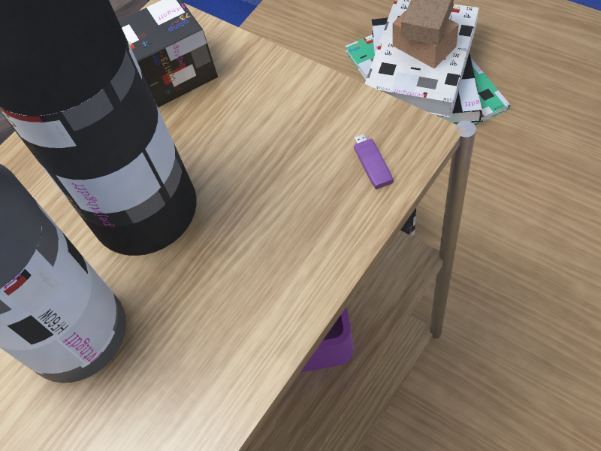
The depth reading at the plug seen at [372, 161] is 47.8 cm.
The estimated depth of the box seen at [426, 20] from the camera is 89.6 cm.
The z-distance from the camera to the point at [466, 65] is 98.9 cm.
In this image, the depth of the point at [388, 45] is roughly 98.1 cm.
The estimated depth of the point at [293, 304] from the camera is 43.8 cm.
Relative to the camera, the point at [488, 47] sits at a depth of 104.7 cm.
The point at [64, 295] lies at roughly 36.4 cm from the camera.
